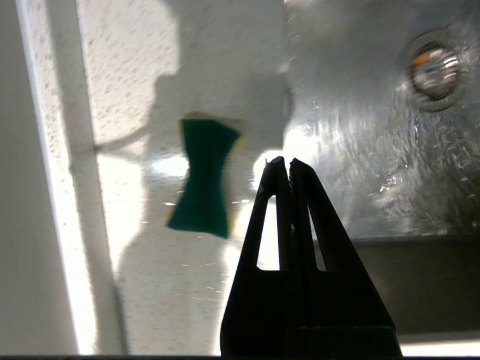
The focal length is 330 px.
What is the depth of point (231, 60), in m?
0.270
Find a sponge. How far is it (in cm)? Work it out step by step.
Location: (198, 215)
Endpoints: (197, 231), (212, 119)
Apparent size = √((212 − 197)² + (231 − 119)²) = 113 px
Actual size ≈ 10.0 cm
Depth = focal length × actual size / apparent size = 330 × 10.0 / 113 = 29.2 cm
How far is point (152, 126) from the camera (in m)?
0.275
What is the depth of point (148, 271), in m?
0.299
